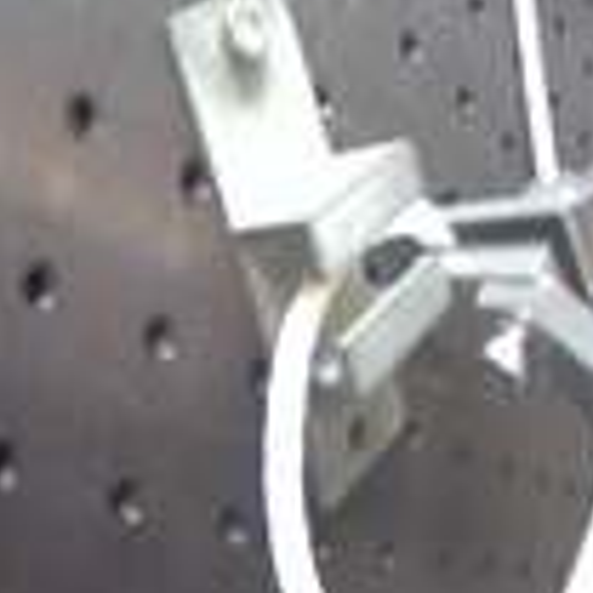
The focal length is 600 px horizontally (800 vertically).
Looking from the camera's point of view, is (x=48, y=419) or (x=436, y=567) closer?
(x=48, y=419)

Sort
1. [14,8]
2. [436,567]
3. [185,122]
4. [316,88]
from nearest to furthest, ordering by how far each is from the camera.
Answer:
[14,8] < [185,122] < [316,88] < [436,567]

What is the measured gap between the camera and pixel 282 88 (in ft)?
0.394

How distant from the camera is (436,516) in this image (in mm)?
156

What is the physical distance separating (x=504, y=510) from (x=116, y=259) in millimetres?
133

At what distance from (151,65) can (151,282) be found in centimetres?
3.0

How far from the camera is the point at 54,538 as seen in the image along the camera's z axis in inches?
3.82

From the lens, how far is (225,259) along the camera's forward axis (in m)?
0.117

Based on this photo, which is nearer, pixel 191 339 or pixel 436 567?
pixel 191 339

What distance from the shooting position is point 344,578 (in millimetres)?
137

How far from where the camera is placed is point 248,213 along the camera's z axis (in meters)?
0.115

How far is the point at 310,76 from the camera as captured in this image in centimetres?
12.9

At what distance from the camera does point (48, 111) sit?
0.095 metres

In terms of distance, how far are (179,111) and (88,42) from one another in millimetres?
20

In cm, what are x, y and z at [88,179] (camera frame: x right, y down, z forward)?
(-3.7, -1.5, 10.0)

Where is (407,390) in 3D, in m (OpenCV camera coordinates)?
(0.028, 0.018, 0.148)

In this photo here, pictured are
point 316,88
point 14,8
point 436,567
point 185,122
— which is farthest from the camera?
point 436,567

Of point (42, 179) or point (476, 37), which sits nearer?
point (42, 179)

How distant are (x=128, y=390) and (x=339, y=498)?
52 mm

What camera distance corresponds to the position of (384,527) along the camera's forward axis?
14.5 centimetres

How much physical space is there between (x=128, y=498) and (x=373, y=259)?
0.225 feet

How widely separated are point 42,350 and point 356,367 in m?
0.054

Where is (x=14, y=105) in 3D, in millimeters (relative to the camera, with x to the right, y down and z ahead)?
(-48, -24, 92)
